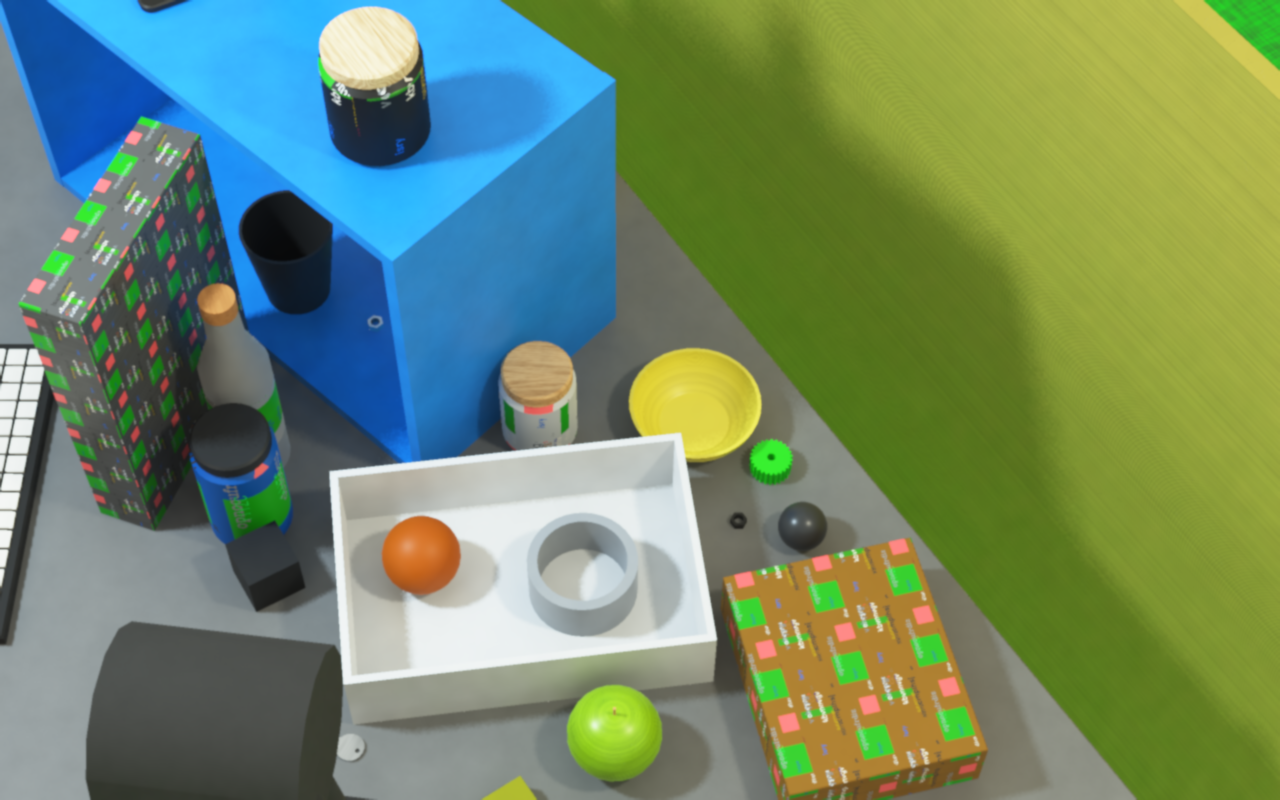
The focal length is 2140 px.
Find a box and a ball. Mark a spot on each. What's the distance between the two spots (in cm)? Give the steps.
Box: at (852, 676), depth: about 172.9 cm
Ball: at (421, 555), depth: about 177.8 cm
Difference across the image: about 36.5 cm
Depth difference = 177.8 - 172.9 = 4.9 cm
Distance = sqrt(difference across the image^2 + depth difference^2) = sqrt(36.5^2 + 4.9^2) = 36.8 cm
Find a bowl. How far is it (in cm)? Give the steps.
Location: (696, 402)
Opposite edges: (641, 371), (750, 432)
Span in the image = sqrt((750 - 641)^2 + (432 - 371)^2) = 125 px
Actual span: about 11.3 cm
Depth = focal length * actual span / span in the image = 2140 * 11.3 / 125 = 193.5 cm
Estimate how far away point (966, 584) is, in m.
2.56
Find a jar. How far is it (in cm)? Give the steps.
Location: (239, 471)
Opposite edges: (222, 404), (253, 530)
Span in the image = sqrt((253 - 222)^2 + (530 - 404)^2) = 130 px
Actual span: about 11.5 cm
Depth = focal length * actual span / span in the image = 2140 * 11.5 / 130 = 189.3 cm
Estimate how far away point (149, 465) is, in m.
1.81
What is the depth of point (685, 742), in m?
1.76
